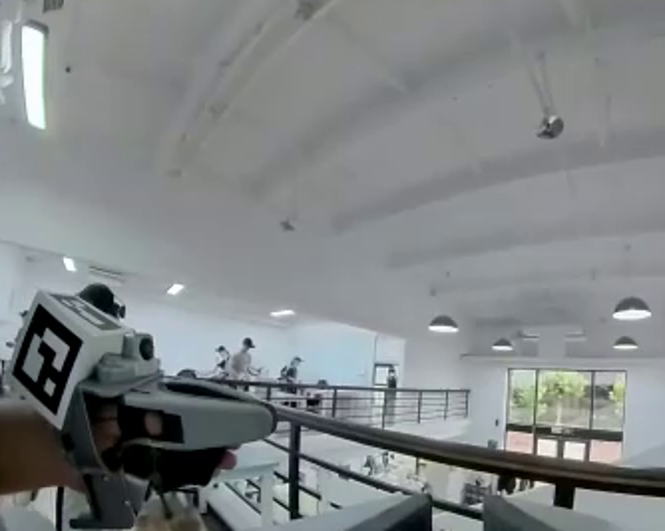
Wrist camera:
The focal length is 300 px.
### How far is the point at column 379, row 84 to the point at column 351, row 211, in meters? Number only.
2.68

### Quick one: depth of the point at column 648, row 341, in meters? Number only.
3.87

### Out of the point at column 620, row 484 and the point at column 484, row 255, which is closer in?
point at column 620, row 484

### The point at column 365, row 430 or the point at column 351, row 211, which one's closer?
point at column 365, row 430

